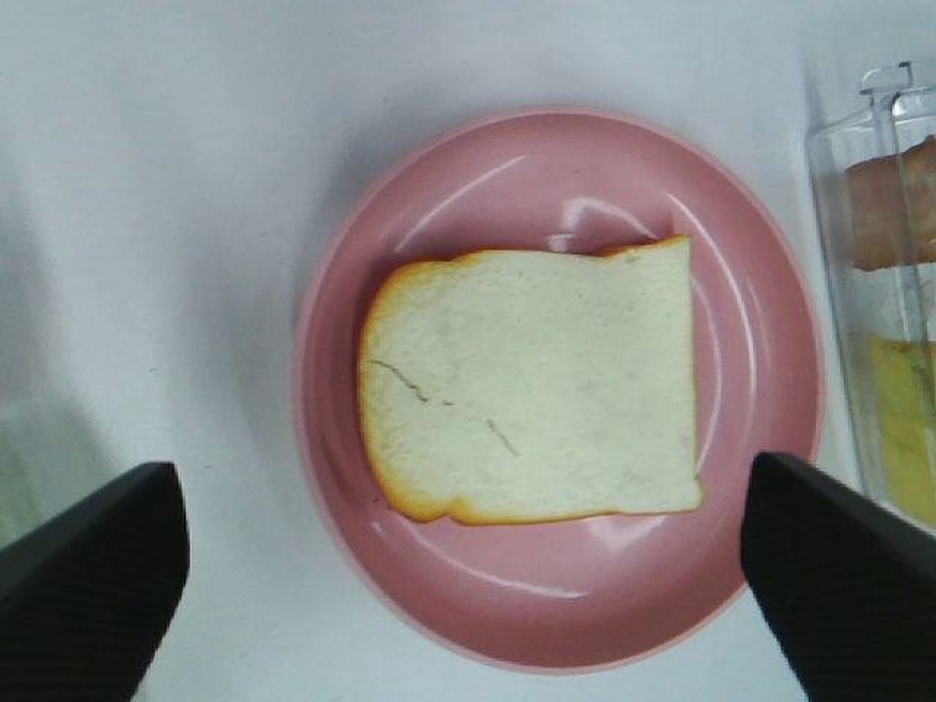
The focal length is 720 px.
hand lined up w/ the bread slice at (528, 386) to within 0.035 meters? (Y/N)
N
